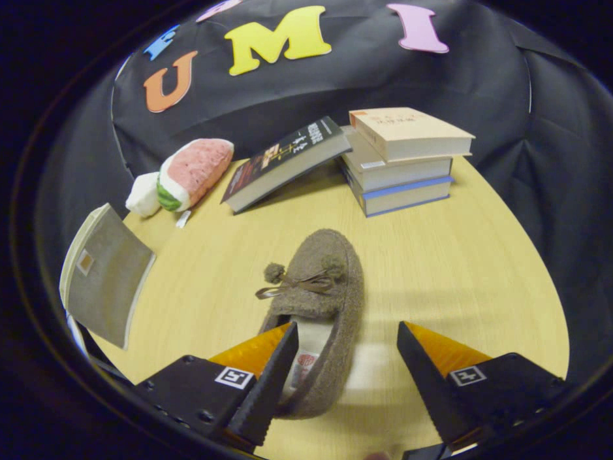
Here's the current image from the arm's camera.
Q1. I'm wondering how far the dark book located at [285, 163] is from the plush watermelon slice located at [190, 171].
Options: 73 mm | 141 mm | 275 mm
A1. 275 mm

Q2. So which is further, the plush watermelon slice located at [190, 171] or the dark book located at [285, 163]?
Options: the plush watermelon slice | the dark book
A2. the plush watermelon slice

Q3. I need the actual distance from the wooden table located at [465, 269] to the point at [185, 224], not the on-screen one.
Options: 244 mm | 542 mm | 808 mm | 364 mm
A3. 542 mm

